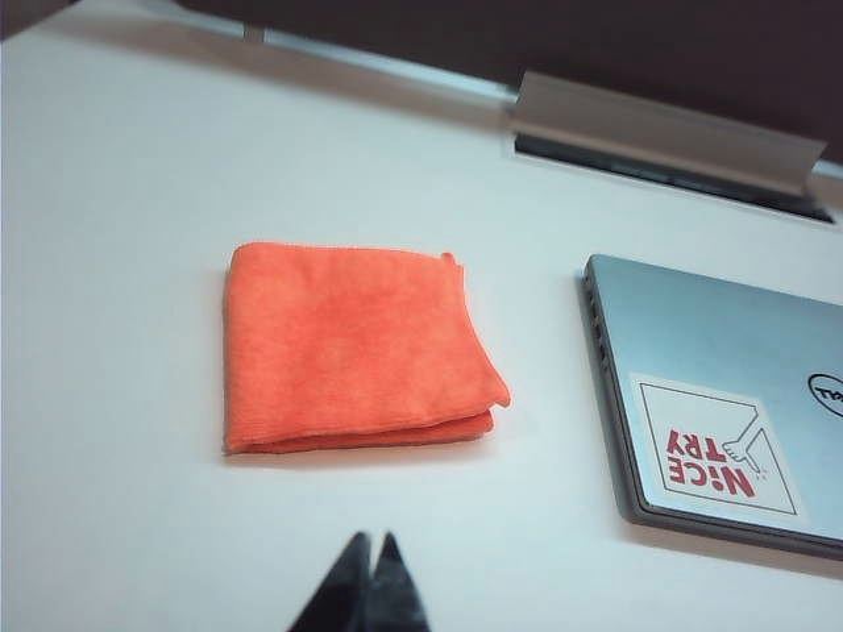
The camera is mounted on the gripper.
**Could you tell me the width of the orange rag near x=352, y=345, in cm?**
approx. 15.0cm

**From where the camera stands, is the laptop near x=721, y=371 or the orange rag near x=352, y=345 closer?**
the orange rag

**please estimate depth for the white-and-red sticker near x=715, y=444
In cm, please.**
approx. 35.2cm

